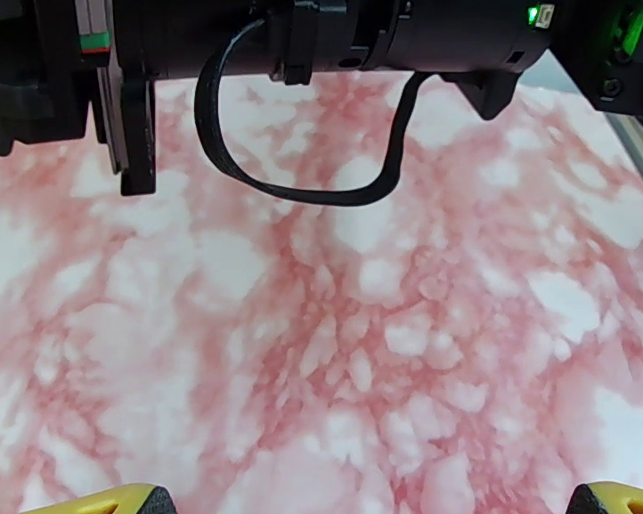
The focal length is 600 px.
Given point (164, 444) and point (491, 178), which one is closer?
point (164, 444)

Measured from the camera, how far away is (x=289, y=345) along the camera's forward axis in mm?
281

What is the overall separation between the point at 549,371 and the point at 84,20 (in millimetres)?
259

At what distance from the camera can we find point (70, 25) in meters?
0.109

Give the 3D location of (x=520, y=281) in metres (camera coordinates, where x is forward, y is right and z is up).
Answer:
(0.324, 0.111, -0.014)

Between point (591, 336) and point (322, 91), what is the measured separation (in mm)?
264

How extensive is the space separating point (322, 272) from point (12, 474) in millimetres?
187

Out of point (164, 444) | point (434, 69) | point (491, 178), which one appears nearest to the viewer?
point (434, 69)

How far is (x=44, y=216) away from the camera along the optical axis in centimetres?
32.0

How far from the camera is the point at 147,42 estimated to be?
122mm

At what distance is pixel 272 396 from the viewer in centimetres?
26.0

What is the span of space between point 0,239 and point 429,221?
0.252m

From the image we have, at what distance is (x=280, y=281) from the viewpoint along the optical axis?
30.7cm

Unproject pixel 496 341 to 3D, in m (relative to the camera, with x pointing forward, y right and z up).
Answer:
(0.293, 0.087, -0.043)

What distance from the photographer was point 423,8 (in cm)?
12.8

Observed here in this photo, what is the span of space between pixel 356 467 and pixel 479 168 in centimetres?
23.1

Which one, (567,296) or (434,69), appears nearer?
(434,69)

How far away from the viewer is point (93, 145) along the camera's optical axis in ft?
1.212

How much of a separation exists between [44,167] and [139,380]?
172 millimetres

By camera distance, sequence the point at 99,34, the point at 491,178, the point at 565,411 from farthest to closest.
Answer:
1. the point at 491,178
2. the point at 565,411
3. the point at 99,34

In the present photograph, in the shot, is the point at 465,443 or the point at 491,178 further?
the point at 491,178

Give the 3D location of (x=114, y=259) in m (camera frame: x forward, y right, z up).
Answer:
(0.305, -0.110, -0.002)

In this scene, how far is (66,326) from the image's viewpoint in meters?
0.271
